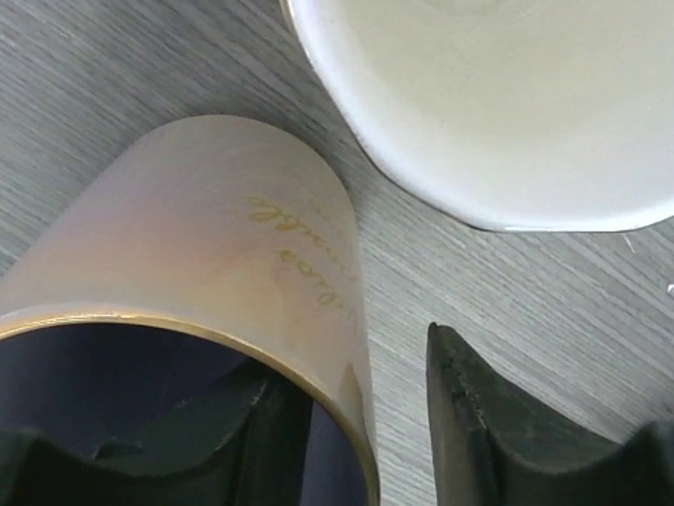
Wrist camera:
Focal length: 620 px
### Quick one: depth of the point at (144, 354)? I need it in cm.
17.4 cm.

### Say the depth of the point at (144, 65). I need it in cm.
19.1 cm.

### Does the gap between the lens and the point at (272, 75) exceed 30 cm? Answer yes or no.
No.

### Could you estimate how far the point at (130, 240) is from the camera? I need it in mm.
113 mm.

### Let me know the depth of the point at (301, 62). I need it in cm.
19.0 cm.

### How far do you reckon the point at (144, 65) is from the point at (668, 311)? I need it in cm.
20.6 cm.

